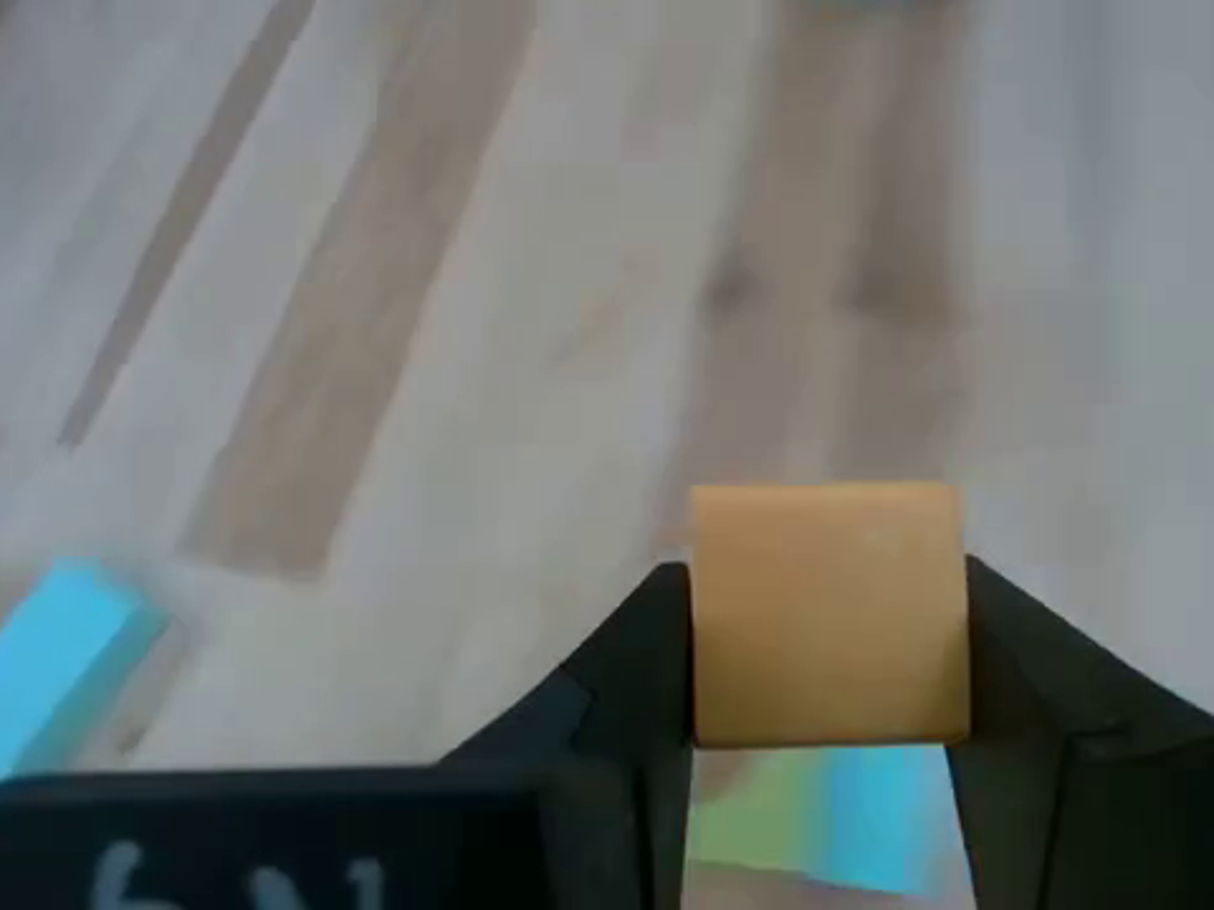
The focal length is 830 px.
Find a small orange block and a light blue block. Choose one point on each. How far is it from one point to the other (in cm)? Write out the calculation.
Small orange block: pixel (828, 564), depth ≈ 9.4 cm
Light blue block: pixel (6, 724), depth ≈ 20.6 cm
Gap in the image plane ≈ 19.8 cm
Depth gap = 20.6 − 9.4 = 11.2 cm
Distance = √(gap in the image plane² + depth gap²) = √(19.8² + 11.2²) = 22.7 cm
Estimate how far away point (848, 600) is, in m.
0.09
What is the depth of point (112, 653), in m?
0.22
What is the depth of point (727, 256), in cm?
27.1
